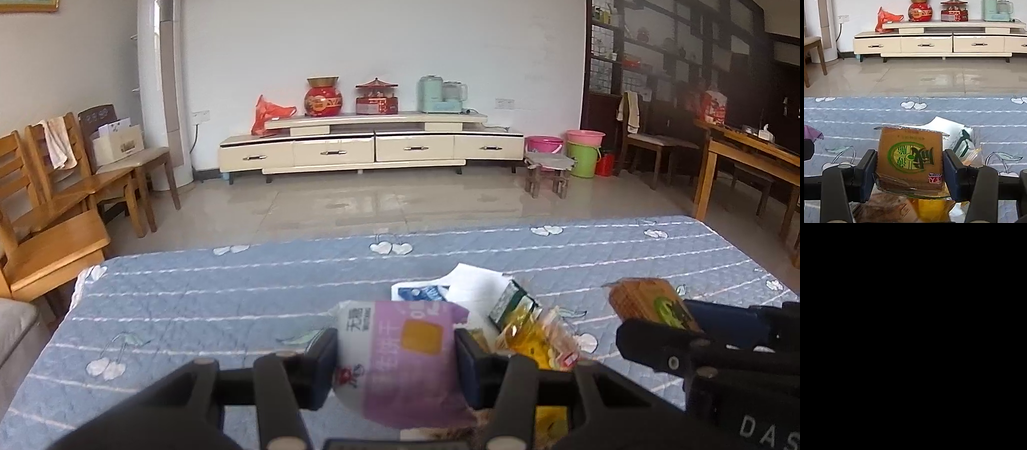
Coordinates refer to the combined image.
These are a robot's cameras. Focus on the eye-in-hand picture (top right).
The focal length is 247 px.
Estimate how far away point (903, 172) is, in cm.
11.6
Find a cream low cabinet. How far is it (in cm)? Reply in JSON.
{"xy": [953, 43], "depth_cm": 246.4}
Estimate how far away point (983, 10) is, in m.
2.430
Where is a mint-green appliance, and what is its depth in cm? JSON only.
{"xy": [992, 8], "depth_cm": 235.6}
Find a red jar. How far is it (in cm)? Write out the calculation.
Location: (920, 8)
Edges: (908, 9), (932, 8)
Apparent size = sqrt((932 - 908)^2 + (9 - 8)^2) = 24 px
True size: about 25.0 cm
Distance = focal length * true size / apparent size = 247 * 25.0 / 24 = 257.3 cm
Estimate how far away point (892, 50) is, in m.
2.595
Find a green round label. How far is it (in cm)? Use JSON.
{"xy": [910, 161], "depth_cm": 11.8}
